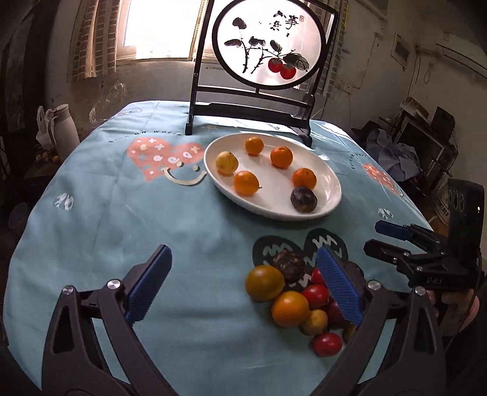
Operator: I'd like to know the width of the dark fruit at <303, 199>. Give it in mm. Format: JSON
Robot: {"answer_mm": 45}
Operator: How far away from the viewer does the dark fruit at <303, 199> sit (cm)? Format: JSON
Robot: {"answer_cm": 26.9}
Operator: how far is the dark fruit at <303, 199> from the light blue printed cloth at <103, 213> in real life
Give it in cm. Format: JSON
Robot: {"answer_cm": 28.5}
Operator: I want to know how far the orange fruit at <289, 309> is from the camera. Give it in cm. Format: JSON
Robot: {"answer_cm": 14.4}
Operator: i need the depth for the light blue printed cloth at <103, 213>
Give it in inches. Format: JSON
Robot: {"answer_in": 7.8}
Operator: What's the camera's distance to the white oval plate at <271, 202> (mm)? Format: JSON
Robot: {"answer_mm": 288}
